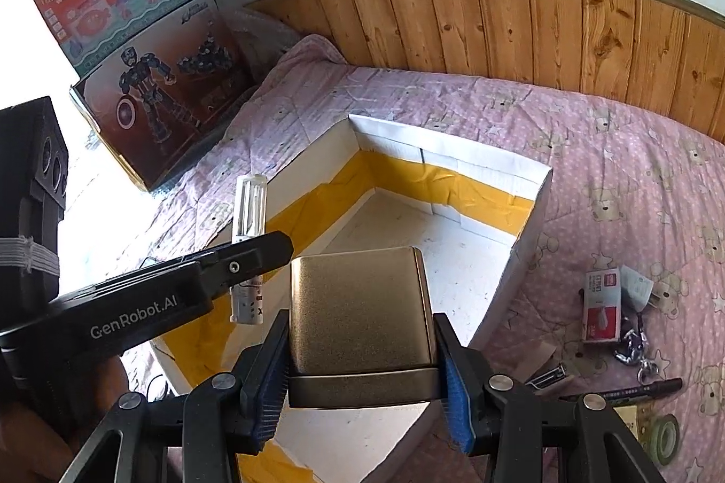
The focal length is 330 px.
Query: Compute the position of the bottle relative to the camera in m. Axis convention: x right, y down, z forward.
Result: (-0.059, -0.010, 0.168)
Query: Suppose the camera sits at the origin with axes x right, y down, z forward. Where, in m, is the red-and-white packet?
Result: (0.213, 0.066, 0.230)
